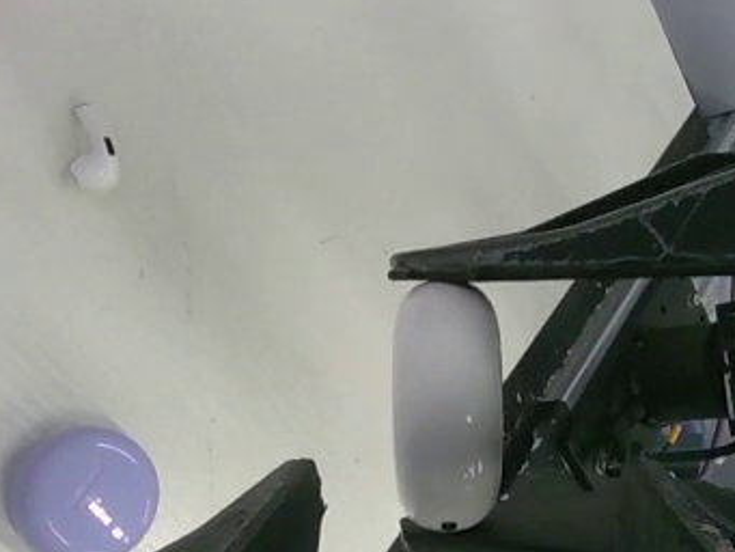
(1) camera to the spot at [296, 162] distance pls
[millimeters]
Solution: Looks like 400 millimeters.
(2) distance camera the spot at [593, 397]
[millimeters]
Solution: Roughly 512 millimeters from the viewpoint.
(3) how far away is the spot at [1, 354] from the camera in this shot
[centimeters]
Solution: Approximately 30.4 centimeters.
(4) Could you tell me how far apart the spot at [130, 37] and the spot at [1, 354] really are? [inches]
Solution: About 5.3 inches, straight-line.
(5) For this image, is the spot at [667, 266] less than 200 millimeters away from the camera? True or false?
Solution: true
